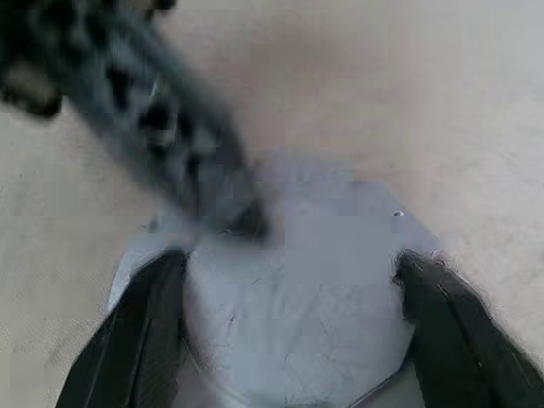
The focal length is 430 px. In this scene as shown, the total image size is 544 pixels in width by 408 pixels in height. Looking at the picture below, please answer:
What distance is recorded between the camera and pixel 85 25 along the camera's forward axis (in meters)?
0.084

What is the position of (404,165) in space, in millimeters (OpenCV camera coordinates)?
(43, -12, 139)

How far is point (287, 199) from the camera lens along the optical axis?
11.3 centimetres

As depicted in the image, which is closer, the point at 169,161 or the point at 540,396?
the point at 540,396

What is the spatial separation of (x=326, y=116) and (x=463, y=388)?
3.80 inches

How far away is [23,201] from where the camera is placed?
0.135 meters

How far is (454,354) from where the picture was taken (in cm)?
7.7

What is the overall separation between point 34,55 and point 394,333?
9.7 cm

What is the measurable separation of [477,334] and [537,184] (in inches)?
3.31

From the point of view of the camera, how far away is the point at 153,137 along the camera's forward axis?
0.092 m

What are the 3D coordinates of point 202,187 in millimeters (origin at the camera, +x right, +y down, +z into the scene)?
(-17, -4, 102)

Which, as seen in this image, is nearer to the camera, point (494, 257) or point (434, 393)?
point (434, 393)

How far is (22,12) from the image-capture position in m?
0.079

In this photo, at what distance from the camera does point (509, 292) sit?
12.0 cm

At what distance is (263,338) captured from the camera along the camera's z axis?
9.5 cm

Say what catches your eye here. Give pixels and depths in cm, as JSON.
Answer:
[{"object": "motor housing", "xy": [304, 311], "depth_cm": 9.8}]

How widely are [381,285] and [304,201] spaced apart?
0.029 meters

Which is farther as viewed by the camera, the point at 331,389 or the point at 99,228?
the point at 99,228
